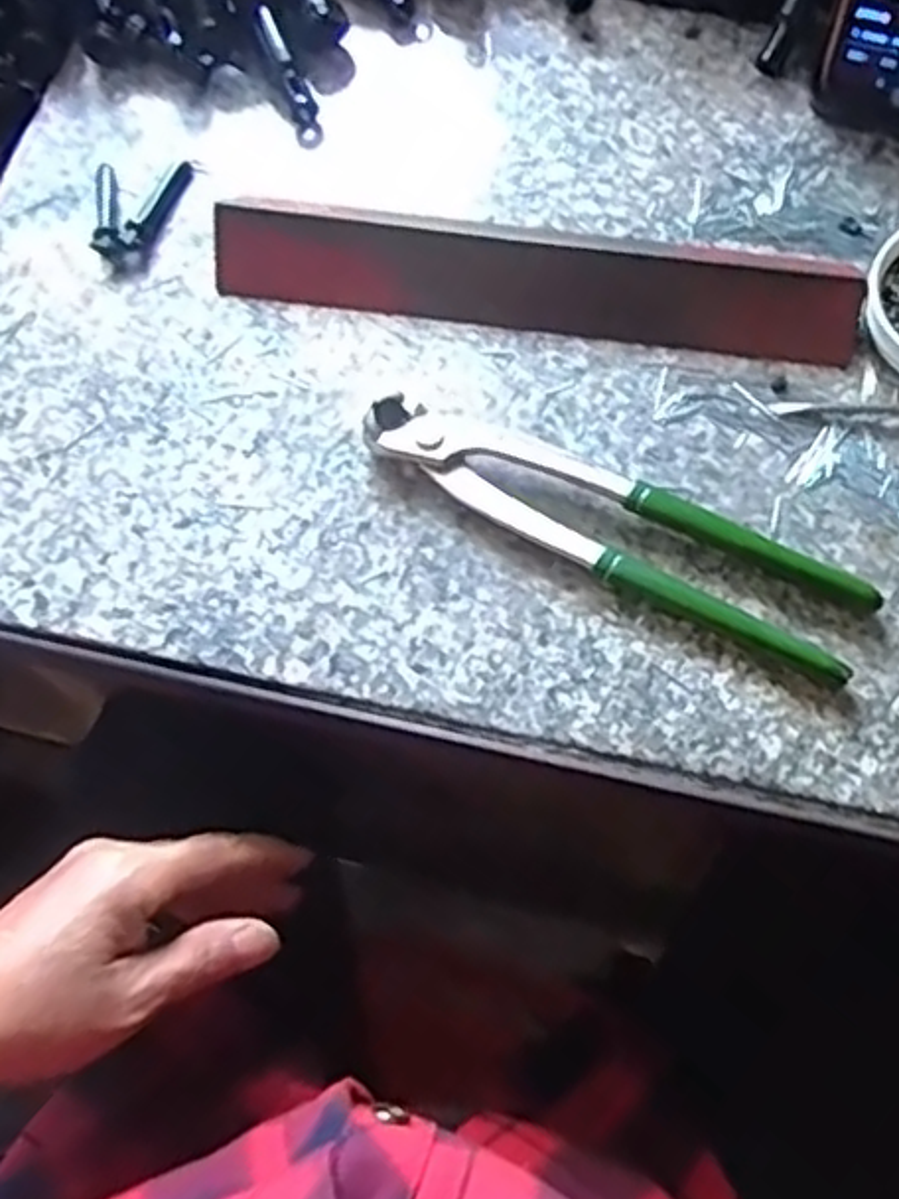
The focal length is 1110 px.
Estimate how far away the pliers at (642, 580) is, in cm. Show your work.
Edge pixels: (370, 449), (845, 665)
Physical span across the line of sight ≈ 19.4 cm
Span in pixels = √((845 - 370)² + (665 - 449)²) = 522 px
Depth = focal length · physical span / span in pixels = 1110 · 19.4 / 522 = 41.3 cm
